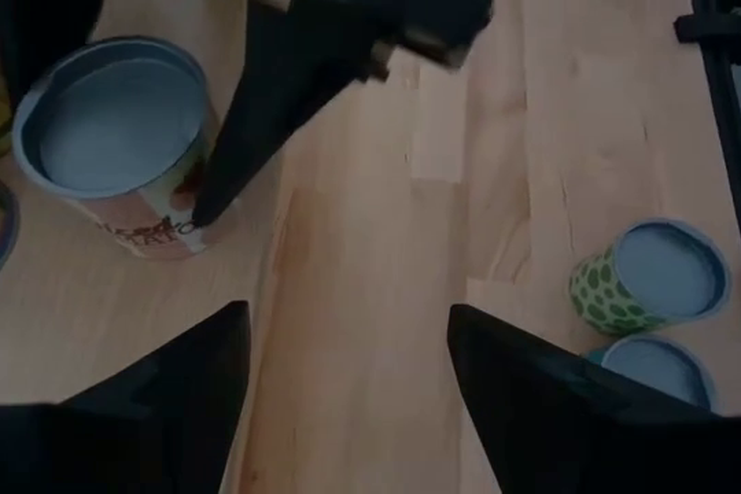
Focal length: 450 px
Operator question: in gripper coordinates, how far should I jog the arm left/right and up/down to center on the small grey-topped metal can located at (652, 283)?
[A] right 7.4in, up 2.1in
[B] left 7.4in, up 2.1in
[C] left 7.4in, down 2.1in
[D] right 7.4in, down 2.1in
D
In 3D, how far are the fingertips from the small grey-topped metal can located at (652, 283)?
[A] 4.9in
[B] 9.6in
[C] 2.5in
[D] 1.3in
B
